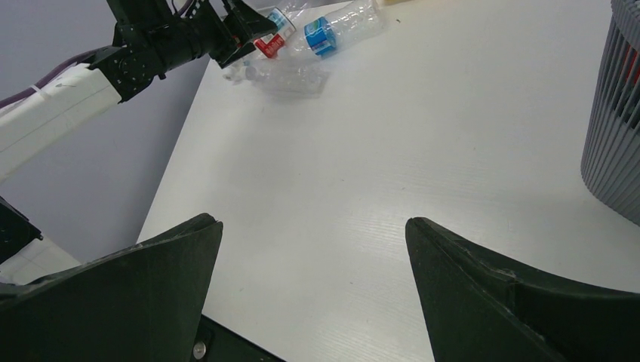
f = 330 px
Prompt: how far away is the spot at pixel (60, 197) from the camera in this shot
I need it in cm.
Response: 69.2 cm

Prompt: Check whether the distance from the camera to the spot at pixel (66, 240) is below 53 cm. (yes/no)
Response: no

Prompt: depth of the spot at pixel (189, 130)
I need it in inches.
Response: 32.6 in

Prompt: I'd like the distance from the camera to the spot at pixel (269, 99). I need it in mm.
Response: 717 mm

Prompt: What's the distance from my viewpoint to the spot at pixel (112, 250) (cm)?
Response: 79.5 cm

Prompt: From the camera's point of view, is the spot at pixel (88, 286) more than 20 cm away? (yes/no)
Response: no

